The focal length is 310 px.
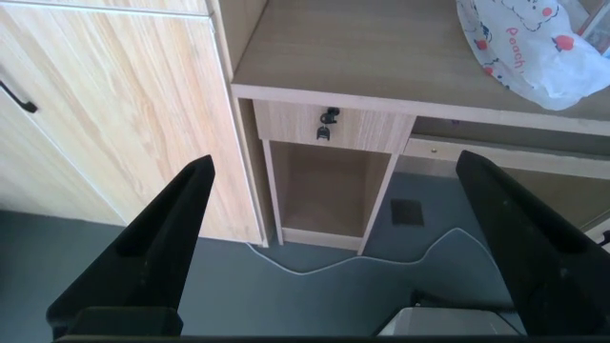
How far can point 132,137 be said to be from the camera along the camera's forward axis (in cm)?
60.3

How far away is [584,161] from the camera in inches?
21.34

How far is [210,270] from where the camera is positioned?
0.937m

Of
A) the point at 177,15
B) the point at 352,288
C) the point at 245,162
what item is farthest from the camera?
the point at 352,288

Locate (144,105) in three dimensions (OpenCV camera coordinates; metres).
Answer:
(-0.275, -0.121, 0.535)

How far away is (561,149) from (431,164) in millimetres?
547

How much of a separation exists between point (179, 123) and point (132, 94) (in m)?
0.086

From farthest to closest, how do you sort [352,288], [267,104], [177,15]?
1. [352,288]
2. [267,104]
3. [177,15]

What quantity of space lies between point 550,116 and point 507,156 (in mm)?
104

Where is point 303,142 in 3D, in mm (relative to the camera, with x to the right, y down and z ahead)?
(-2, -62, 583)

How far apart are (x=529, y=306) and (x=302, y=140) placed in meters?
0.507

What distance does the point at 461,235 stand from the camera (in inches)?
39.71

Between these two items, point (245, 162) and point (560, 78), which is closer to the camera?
point (560, 78)

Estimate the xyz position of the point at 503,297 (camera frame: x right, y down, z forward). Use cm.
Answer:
(57.8, 35.4, 90.6)

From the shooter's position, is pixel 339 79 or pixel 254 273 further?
pixel 254 273

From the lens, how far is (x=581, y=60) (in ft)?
1.396

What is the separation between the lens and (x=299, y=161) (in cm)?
104.0

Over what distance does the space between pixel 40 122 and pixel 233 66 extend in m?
0.421

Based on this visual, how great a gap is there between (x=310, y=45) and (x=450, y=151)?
0.312 metres

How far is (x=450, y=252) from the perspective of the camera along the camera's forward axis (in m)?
0.975

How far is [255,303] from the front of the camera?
881mm

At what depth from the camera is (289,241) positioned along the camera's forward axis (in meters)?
0.989
